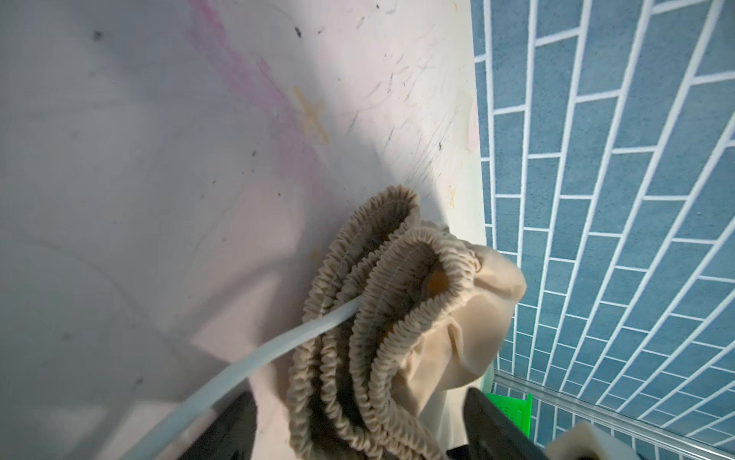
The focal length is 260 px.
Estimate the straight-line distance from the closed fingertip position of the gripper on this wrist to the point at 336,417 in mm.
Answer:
12

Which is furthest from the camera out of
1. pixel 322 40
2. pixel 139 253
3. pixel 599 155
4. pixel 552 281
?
pixel 552 281

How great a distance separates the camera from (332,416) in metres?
0.10

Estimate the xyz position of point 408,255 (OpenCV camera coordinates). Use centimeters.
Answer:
(1.9, 0.2, 9.9)

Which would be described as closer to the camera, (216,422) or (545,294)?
(216,422)

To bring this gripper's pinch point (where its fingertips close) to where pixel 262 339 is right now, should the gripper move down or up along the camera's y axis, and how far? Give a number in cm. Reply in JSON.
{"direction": "up", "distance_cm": 1.9}

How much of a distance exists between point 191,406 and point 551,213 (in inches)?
18.64

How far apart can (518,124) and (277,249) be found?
355 millimetres

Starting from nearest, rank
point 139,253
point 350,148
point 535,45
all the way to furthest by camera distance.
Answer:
point 139,253, point 350,148, point 535,45

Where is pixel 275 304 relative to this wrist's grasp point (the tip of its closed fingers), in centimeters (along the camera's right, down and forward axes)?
(-3.2, -3.1, 0.8)

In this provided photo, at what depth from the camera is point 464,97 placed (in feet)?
0.90

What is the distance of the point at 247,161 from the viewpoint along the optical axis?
87 millimetres

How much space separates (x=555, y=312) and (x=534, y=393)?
44.1 cm

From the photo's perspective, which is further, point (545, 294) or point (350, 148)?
point (545, 294)

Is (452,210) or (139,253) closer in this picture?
(139,253)

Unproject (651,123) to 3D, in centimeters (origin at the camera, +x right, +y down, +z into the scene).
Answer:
(30.4, -12.3, 26.7)

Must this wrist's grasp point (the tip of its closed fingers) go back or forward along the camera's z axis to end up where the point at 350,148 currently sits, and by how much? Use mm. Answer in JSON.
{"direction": "forward", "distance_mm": 36}

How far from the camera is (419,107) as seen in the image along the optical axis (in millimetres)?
189

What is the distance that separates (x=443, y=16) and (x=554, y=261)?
418 mm

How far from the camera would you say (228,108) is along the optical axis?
8.0cm

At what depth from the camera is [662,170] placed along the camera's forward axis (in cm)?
29.1

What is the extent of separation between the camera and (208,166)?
77 millimetres

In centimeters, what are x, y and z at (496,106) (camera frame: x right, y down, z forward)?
(17.2, -16.7, 32.0)

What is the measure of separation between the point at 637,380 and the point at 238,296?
34.23 inches

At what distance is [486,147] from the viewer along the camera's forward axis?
0.36m

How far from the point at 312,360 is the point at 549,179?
40.2 centimetres

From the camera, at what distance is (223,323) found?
0.282 ft
